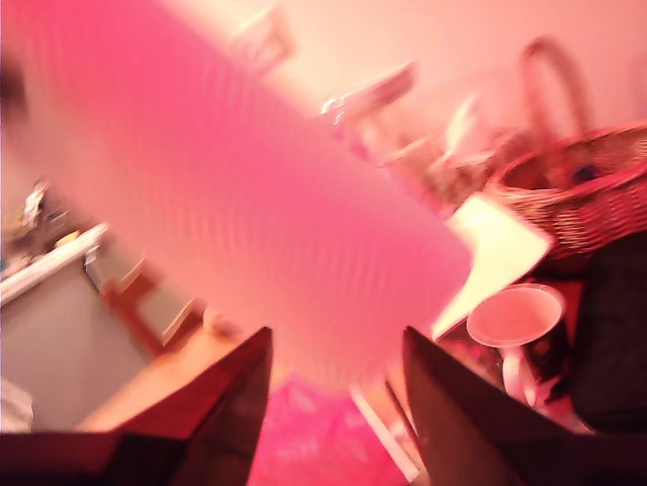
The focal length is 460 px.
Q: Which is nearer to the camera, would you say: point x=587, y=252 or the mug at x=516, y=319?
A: The mug at x=516, y=319 is in front.
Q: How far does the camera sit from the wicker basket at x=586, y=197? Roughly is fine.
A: Somewhere near 0.47 meters.
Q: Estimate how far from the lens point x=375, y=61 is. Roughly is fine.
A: Around 0.79 meters.
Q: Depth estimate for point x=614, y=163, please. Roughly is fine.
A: Roughly 0.58 meters from the viewpoint.
